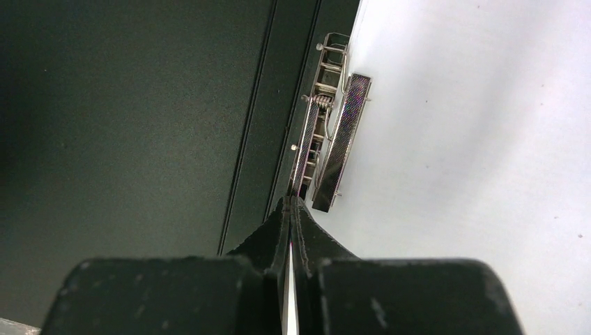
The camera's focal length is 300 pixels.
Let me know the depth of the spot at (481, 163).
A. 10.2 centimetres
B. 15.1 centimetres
B
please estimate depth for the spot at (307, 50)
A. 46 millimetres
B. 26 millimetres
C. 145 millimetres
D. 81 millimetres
C
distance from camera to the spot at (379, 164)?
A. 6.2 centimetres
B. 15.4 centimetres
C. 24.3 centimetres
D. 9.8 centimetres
B
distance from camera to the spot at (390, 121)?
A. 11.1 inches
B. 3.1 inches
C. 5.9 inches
C
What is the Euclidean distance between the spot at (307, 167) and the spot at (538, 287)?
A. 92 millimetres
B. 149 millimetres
B
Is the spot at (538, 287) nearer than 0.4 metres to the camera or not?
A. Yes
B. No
A
